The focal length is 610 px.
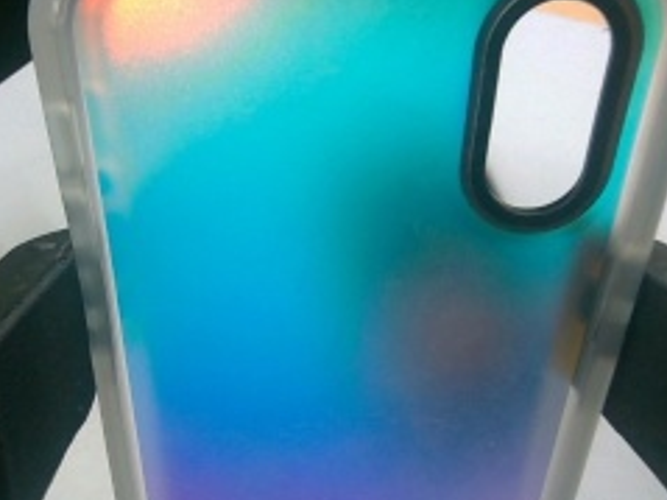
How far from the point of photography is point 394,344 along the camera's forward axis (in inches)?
3.39

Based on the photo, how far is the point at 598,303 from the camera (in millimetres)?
84

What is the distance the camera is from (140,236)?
7.7 centimetres

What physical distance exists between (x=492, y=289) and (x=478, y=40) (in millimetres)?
32

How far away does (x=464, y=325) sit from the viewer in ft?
0.278

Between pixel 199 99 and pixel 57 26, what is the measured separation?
18 millimetres

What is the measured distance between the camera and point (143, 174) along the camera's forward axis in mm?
74

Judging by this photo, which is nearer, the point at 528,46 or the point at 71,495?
the point at 71,495

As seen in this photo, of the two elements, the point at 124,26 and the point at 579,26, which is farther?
the point at 579,26

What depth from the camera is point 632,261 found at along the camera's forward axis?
8.2 cm

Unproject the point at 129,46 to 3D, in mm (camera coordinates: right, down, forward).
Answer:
(-23, -23, 68)

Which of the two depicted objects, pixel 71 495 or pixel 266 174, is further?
pixel 71 495

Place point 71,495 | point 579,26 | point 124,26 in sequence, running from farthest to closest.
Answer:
1. point 579,26
2. point 71,495
3. point 124,26

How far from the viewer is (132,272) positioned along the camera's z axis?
8.0cm

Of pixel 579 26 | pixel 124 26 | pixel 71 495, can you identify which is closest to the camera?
pixel 124 26

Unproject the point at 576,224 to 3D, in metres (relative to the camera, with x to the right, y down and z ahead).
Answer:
(0.031, -0.003, 0.079)

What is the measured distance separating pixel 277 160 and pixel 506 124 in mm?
306

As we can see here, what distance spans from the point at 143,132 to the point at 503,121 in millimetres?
314

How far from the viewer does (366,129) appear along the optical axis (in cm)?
7.2

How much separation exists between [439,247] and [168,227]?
35 millimetres

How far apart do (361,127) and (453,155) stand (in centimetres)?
1.2

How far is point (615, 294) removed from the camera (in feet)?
0.275

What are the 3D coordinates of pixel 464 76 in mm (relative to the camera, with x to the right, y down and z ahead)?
(15, -20, 71)
